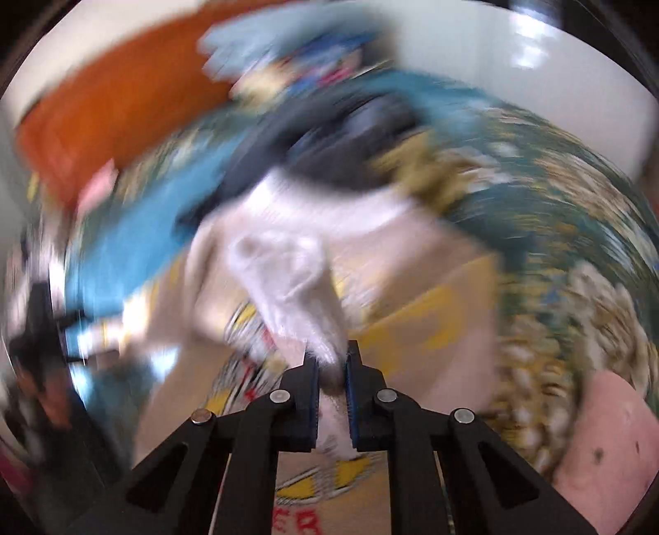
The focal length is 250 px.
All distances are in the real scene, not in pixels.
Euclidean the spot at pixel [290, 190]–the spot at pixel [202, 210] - 20.7 cm
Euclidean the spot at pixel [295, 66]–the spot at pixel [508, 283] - 104.9 cm
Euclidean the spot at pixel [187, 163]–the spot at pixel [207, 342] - 63.7 cm
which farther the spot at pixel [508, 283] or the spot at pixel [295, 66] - the spot at pixel [295, 66]
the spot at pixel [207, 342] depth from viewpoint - 25.7 cm
